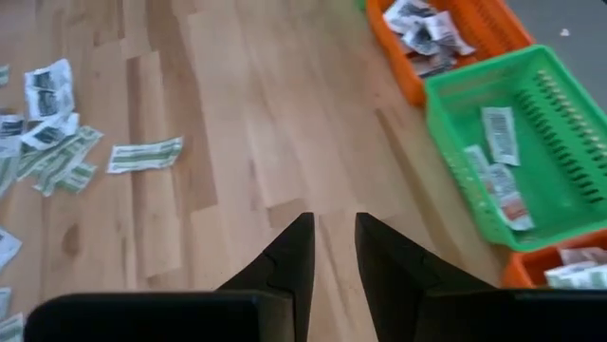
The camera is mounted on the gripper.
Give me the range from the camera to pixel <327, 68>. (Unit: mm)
Approx. 351 mm.
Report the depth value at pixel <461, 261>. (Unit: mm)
Approx. 256 mm.
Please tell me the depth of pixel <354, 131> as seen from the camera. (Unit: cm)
Approx. 31.5 cm.
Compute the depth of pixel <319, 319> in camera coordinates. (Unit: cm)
Approx. 25.1 cm.
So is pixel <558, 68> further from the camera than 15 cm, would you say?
Yes.
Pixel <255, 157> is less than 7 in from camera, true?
No.
